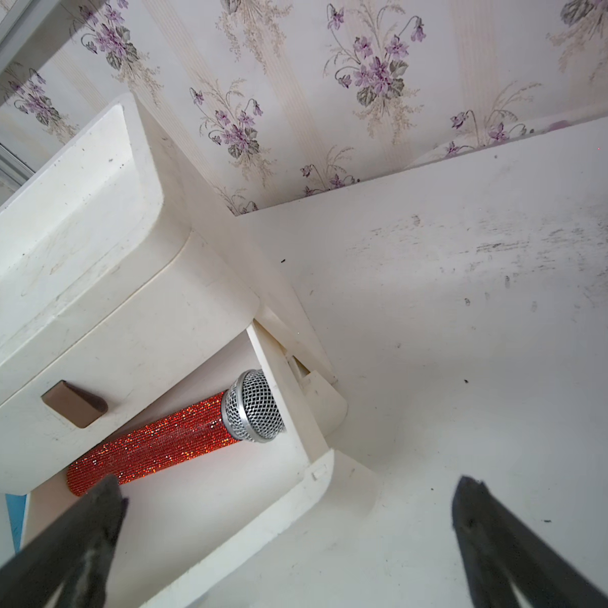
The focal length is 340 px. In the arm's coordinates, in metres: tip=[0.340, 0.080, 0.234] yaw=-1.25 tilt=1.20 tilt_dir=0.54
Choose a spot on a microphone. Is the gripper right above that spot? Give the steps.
Microphone: pixel (171, 437)
Where the gripper would land: (438, 562)
Gap right in the picture ≈ -0.164 m
Gap up in the picture ≈ 0.074 m
Picture right, in the arm's axes = (cos(yaw), sin(yaw)) = (cos(-1.25), sin(-1.25)) = (0.315, -0.949)
Picture up, in the arm's axes = (-sin(yaw), cos(yaw)) = (0.949, 0.315)
Move = gap right × picture right + gap up × picture up = -0.164 × (0.315, -0.949) + 0.074 × (0.949, 0.315) = (0.019, 0.179) m
Target = tip + move = (0.340, 0.080) + (0.019, 0.179) = (0.359, 0.259) m
Length of the move = √(0.019² + 0.179²) = 0.180 m
Lined up (within 0.02 m)? 0.180 ≥ 0.02, so no
